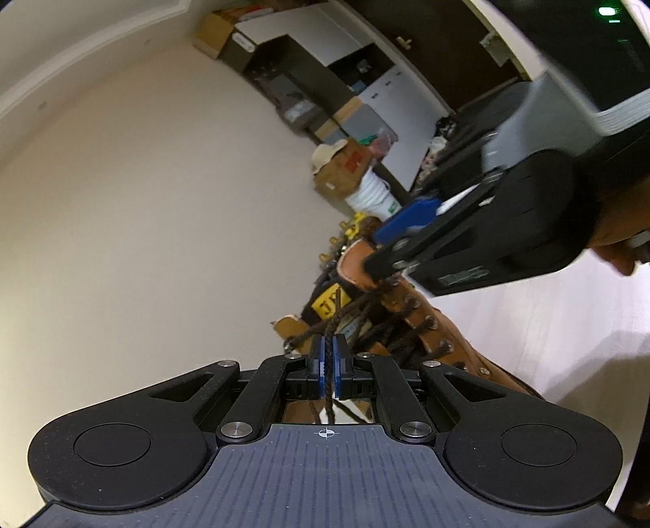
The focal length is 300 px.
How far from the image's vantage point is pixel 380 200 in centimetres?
212.2

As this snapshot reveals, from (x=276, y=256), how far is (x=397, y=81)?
6.952 feet

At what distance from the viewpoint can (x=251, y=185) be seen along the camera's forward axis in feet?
6.304

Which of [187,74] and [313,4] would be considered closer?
[187,74]

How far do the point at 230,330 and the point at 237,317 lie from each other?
8.5 centimetres

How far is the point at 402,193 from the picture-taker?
224.3 cm

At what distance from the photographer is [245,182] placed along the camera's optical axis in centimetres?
190.3

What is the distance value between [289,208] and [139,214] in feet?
3.247

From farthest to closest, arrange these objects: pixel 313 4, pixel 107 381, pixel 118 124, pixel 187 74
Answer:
pixel 313 4 → pixel 187 74 → pixel 118 124 → pixel 107 381

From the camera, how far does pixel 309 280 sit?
2.029 meters

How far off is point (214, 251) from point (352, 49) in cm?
217.6

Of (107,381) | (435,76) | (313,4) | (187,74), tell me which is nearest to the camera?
(107,381)

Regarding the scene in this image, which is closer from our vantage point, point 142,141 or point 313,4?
point 142,141

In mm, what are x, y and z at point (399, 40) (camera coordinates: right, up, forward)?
(824, 2393, 2515)

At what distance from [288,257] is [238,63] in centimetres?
157.7

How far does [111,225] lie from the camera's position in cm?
137.3

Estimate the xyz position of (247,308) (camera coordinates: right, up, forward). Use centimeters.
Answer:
(-44.2, -25.6, 175.8)

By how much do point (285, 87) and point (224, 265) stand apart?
1557 mm

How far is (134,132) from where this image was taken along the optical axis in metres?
1.516

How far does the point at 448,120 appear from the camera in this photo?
2676 mm

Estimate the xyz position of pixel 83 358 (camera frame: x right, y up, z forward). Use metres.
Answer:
(-1.220, -0.475, 1.145)

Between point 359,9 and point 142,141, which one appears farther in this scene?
point 359,9

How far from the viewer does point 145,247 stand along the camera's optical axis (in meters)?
1.479
